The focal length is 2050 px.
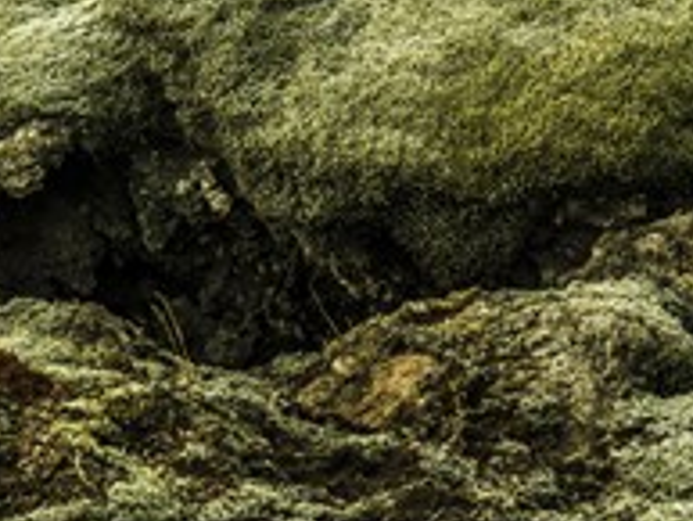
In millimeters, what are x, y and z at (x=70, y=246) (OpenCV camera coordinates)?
(-2311, -131, 17725)

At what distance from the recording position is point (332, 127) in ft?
54.2

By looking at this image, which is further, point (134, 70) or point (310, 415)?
point (134, 70)

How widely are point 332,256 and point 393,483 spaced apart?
15.6ft

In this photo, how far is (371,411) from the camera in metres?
13.5

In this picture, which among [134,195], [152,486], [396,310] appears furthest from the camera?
[134,195]

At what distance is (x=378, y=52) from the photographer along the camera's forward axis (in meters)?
16.9

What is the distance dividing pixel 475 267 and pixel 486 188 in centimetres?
63

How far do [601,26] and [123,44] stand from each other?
432cm

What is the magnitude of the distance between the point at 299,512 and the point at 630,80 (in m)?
5.82

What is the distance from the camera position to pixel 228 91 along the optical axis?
1729cm

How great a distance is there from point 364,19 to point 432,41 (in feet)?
2.79

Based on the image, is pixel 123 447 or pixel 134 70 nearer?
pixel 123 447

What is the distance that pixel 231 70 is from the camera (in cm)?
1734

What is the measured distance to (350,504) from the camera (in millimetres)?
11809

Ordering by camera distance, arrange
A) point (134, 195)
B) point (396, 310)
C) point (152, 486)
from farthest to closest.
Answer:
point (134, 195) → point (396, 310) → point (152, 486)

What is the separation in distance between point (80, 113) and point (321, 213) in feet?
8.61

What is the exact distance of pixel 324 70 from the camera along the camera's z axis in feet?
55.9

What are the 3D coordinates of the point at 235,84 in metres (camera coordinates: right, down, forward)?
(-0.92, -1.47, 17.28)

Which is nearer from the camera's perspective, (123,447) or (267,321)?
(123,447)

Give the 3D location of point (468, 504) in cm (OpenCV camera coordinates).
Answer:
(70, 139, 1178)

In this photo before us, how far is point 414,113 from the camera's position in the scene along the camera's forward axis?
16308 millimetres

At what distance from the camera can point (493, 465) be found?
12.5 metres
